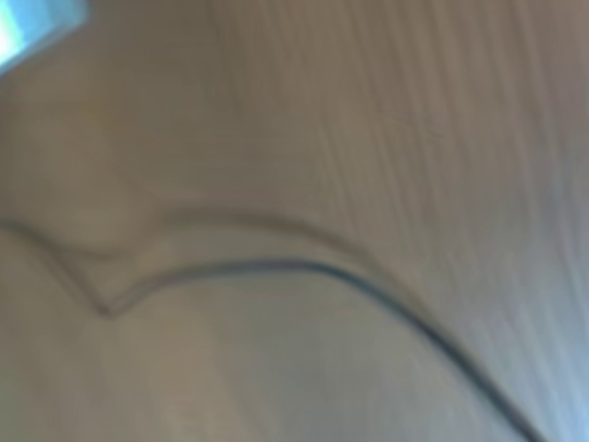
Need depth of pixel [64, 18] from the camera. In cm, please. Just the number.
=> 34
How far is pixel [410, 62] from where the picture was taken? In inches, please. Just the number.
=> 9
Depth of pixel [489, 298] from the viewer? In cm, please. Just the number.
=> 27
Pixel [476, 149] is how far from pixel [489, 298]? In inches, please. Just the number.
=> 2
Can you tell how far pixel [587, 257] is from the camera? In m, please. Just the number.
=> 0.24
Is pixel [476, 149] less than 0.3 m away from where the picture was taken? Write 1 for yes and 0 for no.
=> 1
